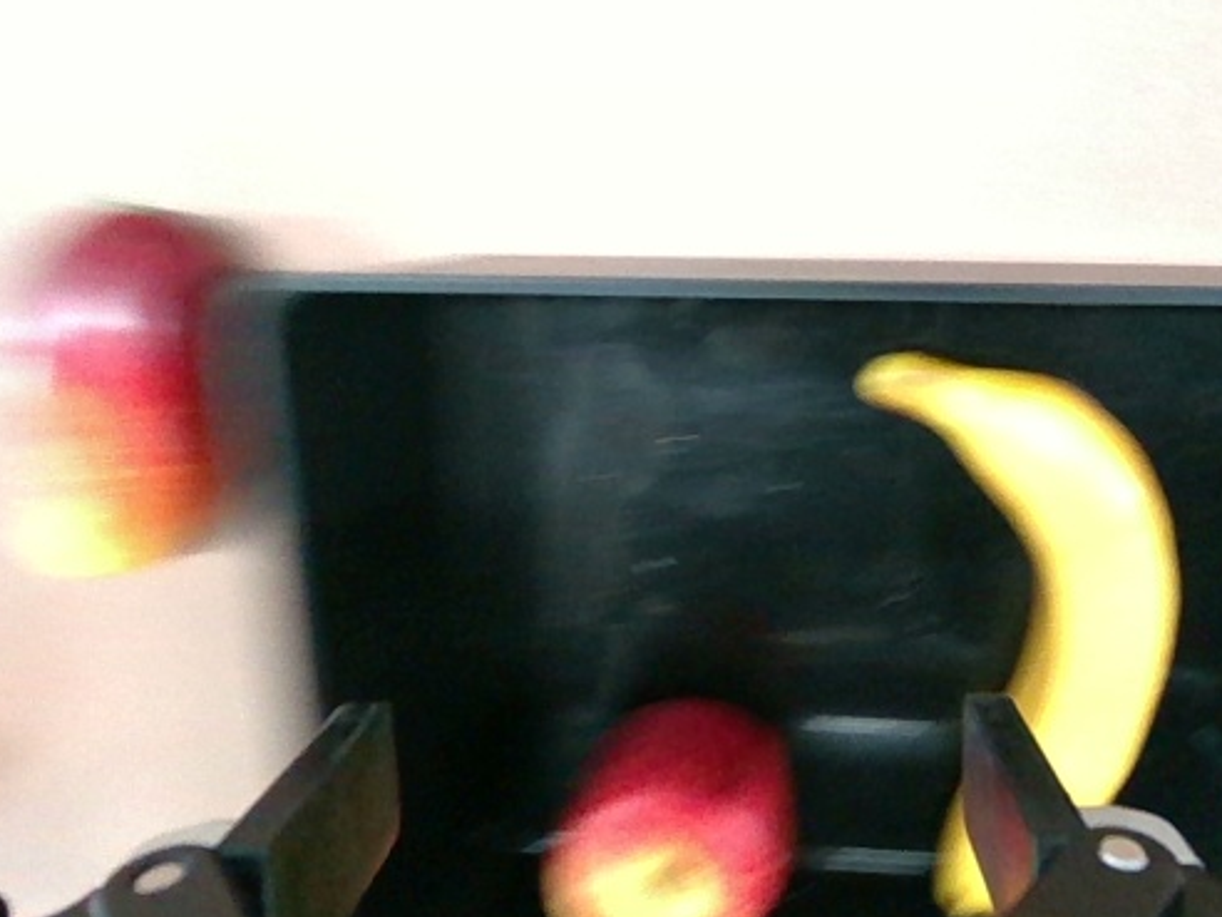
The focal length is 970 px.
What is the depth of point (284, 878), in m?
0.115
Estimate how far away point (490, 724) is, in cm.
34.5
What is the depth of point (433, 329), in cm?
30.5
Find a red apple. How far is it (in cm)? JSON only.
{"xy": [100, 344], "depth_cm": 26.9}
